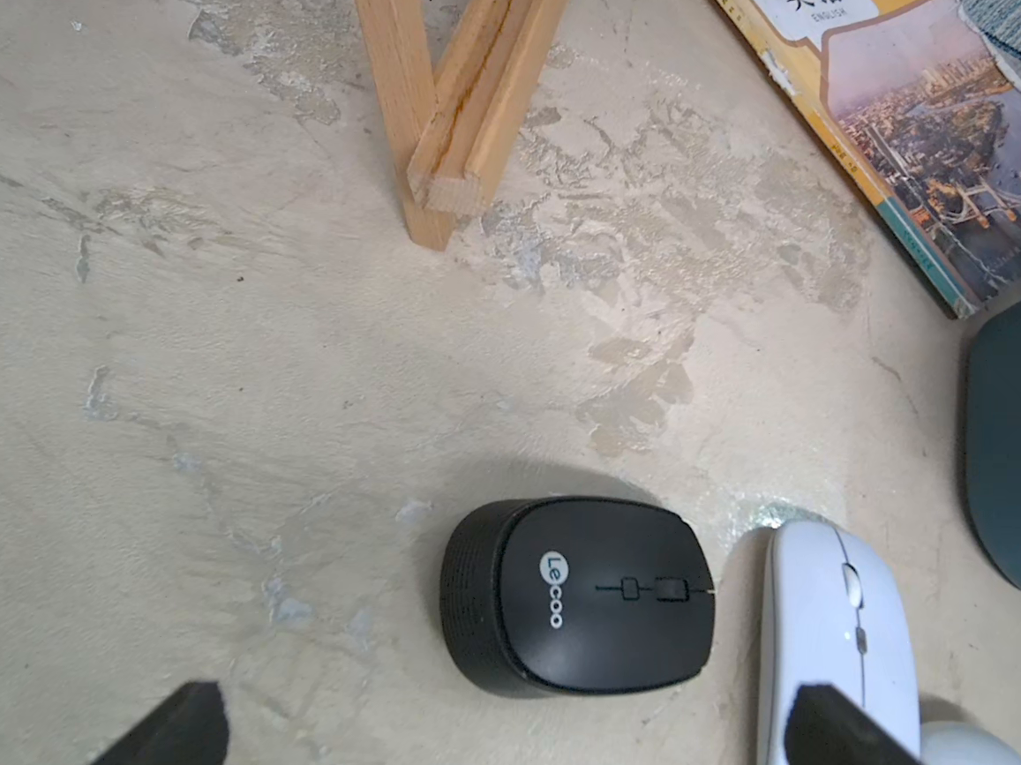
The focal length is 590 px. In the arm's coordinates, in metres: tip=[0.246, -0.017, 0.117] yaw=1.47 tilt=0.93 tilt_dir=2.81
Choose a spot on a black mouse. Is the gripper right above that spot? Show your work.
Black mouse: at (577, 595)
Going straight down, the gripper lands at: (417, 688)
Error right in the picture ~ 0.042 m
Error up in the picture ~ 0.024 m
Picture right, in the arm's axes = (cos(yaw), sin(yaw)) = (cos(1.47), sin(1.47)) = (0.101, 0.995)
Picture up, in the arm's axes = (-sin(yaw), cos(yaw)) = (-0.995, 0.101)
Move = error right * picture right + error up * picture up = 0.042 * (0.101, 0.995) + 0.024 * (-0.995, 0.101) = (-0.020, 0.044) m
Goal = tip + move = (0.246, -0.017) + (-0.020, 0.044) = (0.226, 0.027) m
Length of the move = sqrt((-0.020)**2 + 0.044**2) = 0.048 m
Lined up (within 0.02 m)? 0.048 >= 0.02, so no
